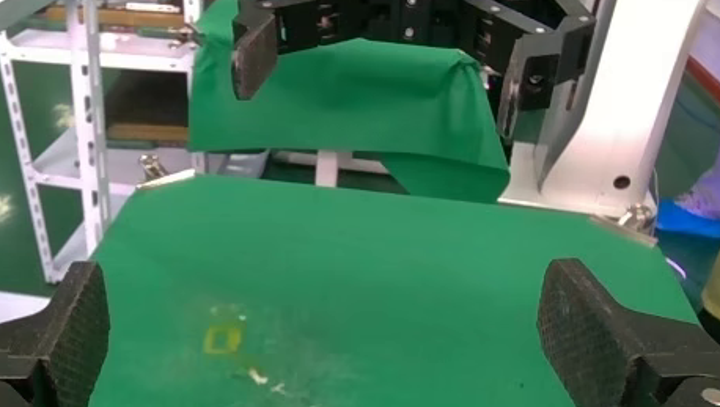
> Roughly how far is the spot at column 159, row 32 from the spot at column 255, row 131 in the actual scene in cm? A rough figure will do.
36 cm
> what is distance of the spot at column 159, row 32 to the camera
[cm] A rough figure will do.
147 cm
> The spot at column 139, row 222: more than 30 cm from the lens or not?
yes
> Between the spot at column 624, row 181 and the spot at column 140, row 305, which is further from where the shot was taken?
the spot at column 624, row 181
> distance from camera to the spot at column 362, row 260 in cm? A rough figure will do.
70 cm
